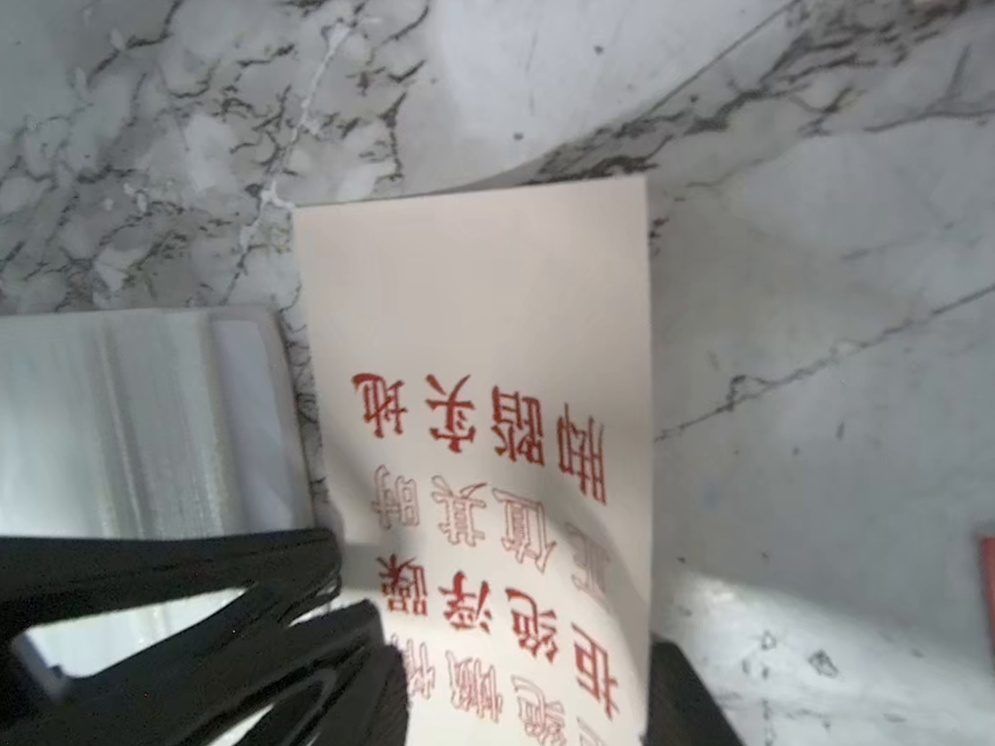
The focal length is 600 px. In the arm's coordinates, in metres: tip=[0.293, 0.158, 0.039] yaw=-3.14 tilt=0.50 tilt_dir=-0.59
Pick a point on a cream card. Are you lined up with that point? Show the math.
Cream card: at (489, 294)
Going straight down, the gripper lands at: (588, 588)
Gap right in the image ≈ -0.022 m
Gap up in the image ≈ 0.055 m
Image right, in the arm's axes = (cos(yaw), sin(yaw)) = (cos(-3.14), sin(-3.14)) = (-1.000, -0.002)
Image up, in the arm's axes = (-sin(yaw), cos(yaw)) = (0.002, -1.000)
Move = gap right × image right + gap up × image up = -0.022 × (-1.000, -0.002) + 0.055 × (0.002, -1.000) = (0.022, -0.055) m
Goal = tip + move = (0.293, 0.158) + (0.022, -0.055) = (0.315, 0.103) m
Length of the move = √(0.022² + (-0.055)²) = 0.059 m
Lined up (within 0.02 m)? 0.059 ≥ 0.02, so no
